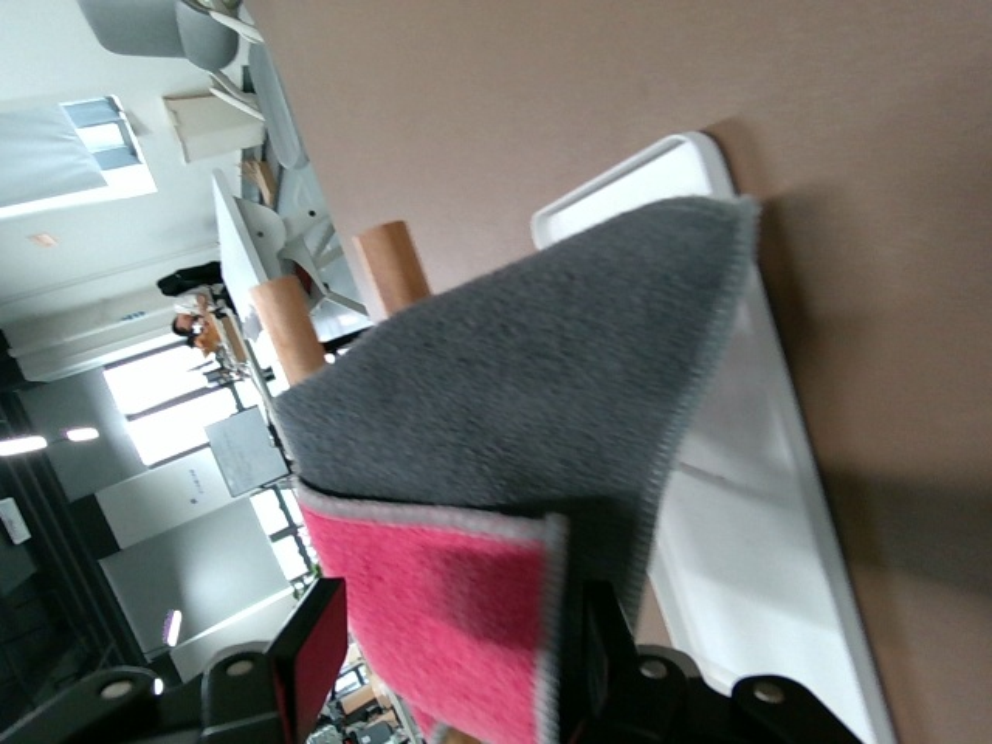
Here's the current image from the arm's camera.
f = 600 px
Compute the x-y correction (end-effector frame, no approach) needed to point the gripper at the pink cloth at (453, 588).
left by 0.2 centimetres, up by 0.9 centimetres
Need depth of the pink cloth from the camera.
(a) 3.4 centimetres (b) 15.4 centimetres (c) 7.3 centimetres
b
